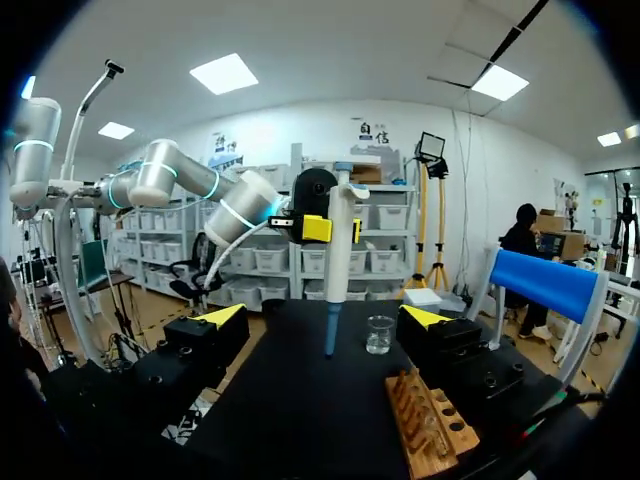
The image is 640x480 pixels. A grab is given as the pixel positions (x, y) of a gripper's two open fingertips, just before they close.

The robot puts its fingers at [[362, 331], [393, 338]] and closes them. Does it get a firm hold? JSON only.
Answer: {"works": true}

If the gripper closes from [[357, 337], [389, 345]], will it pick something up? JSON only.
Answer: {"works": false, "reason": "slips"}

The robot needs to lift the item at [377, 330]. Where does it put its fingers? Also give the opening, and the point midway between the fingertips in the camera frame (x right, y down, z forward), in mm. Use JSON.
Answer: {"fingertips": [[362, 331], [396, 333]], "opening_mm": 84, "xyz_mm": [134, 239, 459]}

